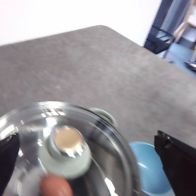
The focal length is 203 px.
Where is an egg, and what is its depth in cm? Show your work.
Pixel: (56, 190)
Edges: (40, 189), (71, 189)
Apparent size = 71 - 40 = 31 px
Physical size ≈ 5.0 cm
Distance from the camera = focal length * physical size / apparent size = 203 * 5.0 / 31 = 32.7 cm
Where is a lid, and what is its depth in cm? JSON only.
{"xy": [31, 124], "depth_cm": 36.0}
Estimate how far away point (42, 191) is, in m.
0.326
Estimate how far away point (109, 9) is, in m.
1.067
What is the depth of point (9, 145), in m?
0.114
